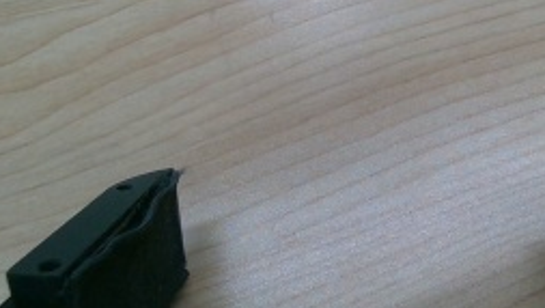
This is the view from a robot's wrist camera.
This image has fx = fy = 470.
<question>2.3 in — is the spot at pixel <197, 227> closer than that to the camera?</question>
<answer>no</answer>
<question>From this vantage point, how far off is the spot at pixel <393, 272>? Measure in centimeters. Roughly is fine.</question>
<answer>~10 cm</answer>
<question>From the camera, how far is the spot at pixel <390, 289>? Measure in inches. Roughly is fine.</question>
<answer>~4 in</answer>
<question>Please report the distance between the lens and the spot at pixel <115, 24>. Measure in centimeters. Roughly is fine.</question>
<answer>~14 cm</answer>
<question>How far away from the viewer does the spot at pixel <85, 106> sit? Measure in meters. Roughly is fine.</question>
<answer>~0.13 m</answer>
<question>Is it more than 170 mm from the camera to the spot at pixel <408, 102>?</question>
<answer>no</answer>
